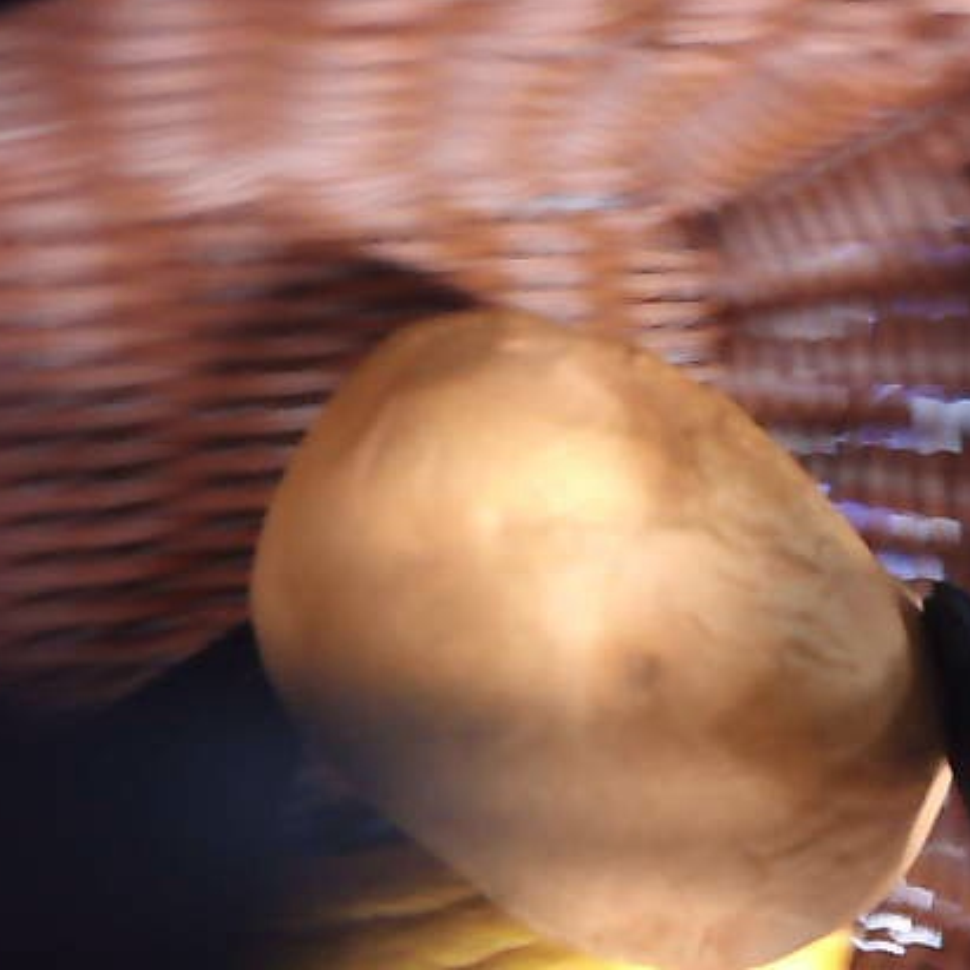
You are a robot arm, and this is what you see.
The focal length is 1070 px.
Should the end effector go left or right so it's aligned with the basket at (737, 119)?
Right
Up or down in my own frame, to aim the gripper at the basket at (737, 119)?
Up
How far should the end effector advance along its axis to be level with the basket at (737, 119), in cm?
8 cm
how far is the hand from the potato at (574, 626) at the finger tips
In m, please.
0.03 m
